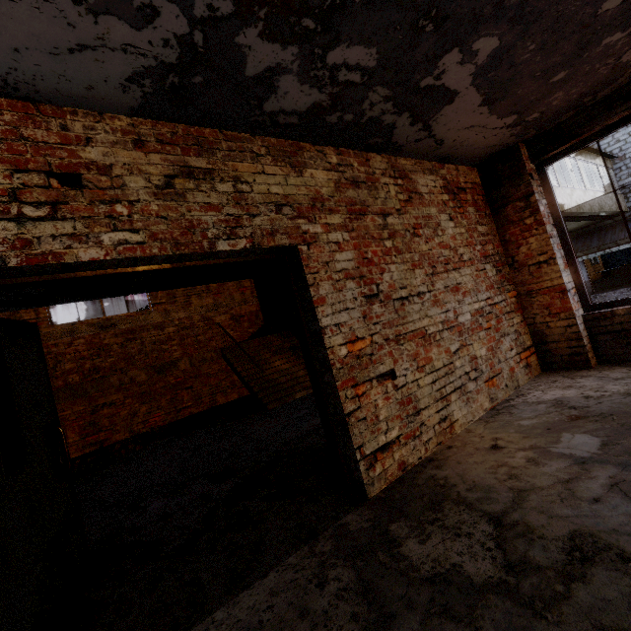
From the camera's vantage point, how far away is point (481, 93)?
301cm

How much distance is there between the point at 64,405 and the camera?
8586 mm

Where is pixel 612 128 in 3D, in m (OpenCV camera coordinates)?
(3.58, -2.25, 3.80)

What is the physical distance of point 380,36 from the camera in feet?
6.88

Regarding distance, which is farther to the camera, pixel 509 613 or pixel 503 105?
pixel 503 105

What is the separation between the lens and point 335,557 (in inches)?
80.1

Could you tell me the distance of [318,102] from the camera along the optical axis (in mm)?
2533

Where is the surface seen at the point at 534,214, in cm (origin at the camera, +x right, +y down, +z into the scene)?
(301, -139, 433)

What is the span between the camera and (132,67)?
1843mm

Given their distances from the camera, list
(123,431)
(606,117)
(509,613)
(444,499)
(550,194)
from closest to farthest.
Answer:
(509,613) → (444,499) → (606,117) → (550,194) → (123,431)

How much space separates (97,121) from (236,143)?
37.4 inches

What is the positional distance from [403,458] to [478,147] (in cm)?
397

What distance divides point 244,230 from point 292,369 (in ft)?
22.4

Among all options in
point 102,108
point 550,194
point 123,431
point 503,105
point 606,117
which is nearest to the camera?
point 102,108

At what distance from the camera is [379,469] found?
2703 mm

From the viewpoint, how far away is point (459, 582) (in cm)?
161

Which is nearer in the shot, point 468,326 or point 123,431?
point 468,326

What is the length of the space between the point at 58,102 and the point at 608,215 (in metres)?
22.6

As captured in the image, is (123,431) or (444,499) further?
(123,431)

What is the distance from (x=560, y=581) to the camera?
1475mm

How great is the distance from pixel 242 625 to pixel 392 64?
3.76m

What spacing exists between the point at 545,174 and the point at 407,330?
131 inches

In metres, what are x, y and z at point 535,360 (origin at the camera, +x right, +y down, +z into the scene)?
(3.22, 0.65, 4.61)
